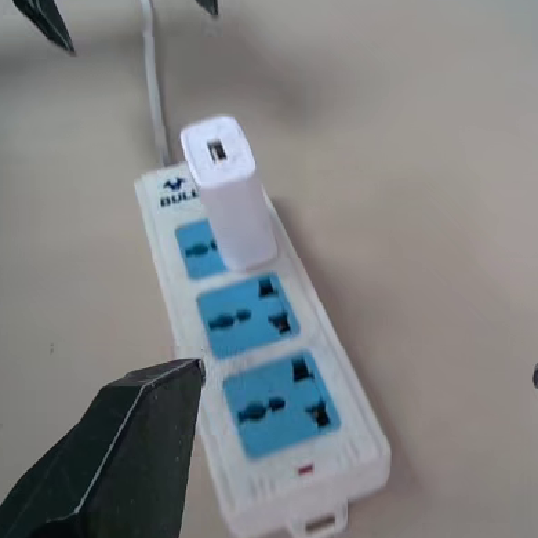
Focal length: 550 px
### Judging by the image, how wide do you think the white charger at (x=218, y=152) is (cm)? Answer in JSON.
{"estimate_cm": 2.2}

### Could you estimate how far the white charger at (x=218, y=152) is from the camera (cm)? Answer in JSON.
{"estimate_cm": 19.7}

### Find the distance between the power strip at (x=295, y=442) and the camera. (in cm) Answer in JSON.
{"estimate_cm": 17.7}

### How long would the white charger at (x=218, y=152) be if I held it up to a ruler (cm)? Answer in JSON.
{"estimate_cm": 5.8}

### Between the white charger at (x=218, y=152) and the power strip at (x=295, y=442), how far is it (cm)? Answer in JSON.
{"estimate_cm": 10.6}

